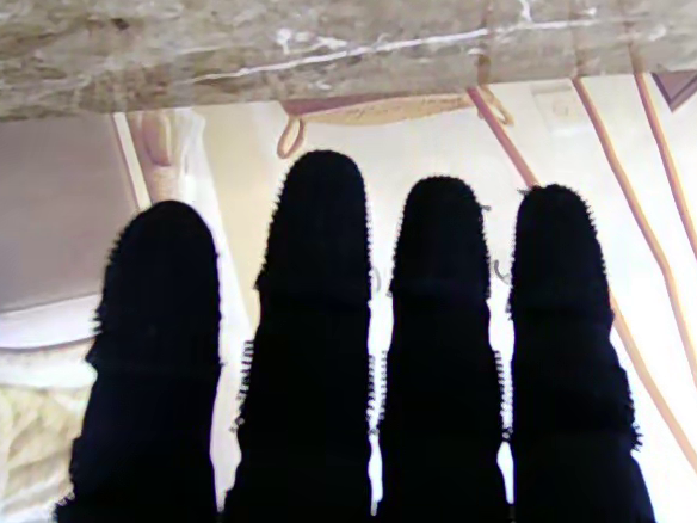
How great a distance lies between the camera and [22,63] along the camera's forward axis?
1.049 feet

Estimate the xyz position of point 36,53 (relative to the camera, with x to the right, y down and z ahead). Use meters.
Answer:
(-0.142, -0.095, 0.315)

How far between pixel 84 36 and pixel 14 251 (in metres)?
0.120

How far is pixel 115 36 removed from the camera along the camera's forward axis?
31.5cm

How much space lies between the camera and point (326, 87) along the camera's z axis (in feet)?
1.385

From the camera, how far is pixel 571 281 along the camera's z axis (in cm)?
10.5

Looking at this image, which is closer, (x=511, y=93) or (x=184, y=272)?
(x=184, y=272)

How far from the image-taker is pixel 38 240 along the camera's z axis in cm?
35.9

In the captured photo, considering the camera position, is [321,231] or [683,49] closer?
[321,231]

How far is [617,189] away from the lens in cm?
54.7

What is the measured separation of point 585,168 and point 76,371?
41.8 centimetres

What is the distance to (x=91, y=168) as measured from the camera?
0.380 metres

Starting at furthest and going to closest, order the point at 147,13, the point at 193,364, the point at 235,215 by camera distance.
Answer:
the point at 235,215 > the point at 147,13 > the point at 193,364

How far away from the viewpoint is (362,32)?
358 mm

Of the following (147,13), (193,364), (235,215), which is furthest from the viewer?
(235,215)

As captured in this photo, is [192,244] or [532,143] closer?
[192,244]

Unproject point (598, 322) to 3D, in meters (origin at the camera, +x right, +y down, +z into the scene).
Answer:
(0.041, 0.010, 0.103)

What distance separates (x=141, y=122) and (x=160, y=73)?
51 mm

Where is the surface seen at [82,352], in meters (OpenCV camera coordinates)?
(-0.137, 0.048, 0.351)

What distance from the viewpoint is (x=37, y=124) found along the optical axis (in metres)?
0.383

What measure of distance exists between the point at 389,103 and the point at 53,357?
0.885 feet

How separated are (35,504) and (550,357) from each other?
0.298 m

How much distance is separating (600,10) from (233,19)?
0.221 meters
